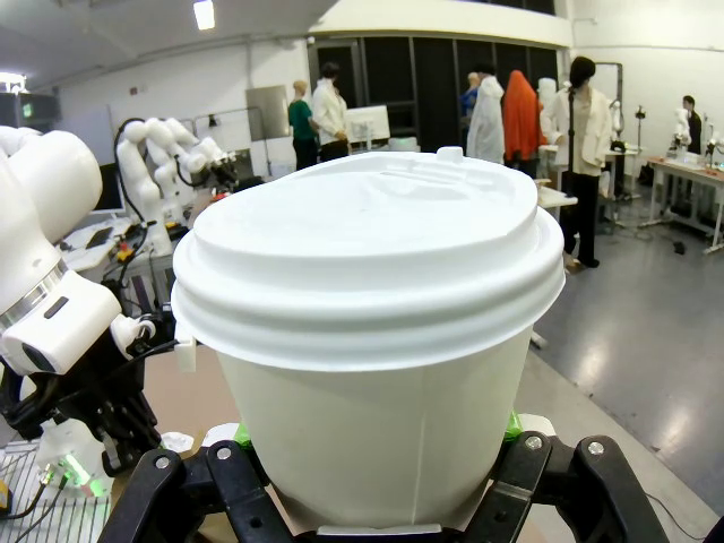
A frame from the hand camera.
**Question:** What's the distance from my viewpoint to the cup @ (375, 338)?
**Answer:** That's 0.2ft.

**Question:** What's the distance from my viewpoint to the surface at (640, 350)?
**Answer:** That's 6.7ft.

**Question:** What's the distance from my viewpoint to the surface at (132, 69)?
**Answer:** That's 15.7ft.

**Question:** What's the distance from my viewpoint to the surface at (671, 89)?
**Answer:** That's 15.4ft.

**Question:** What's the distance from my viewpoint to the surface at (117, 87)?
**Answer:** That's 15.7ft.

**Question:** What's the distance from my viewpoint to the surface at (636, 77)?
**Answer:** That's 17.5ft.

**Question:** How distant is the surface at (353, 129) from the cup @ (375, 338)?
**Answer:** I get 16.3ft.

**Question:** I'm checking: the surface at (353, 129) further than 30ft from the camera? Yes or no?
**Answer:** No

